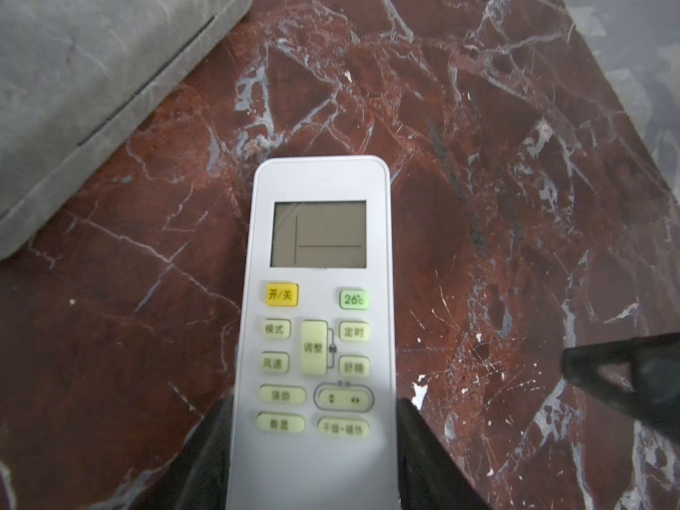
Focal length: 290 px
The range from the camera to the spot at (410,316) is 15.0 centimeters.
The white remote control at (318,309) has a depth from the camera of 9.8 centimeters.
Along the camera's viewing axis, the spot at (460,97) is 21.4 centimeters out.
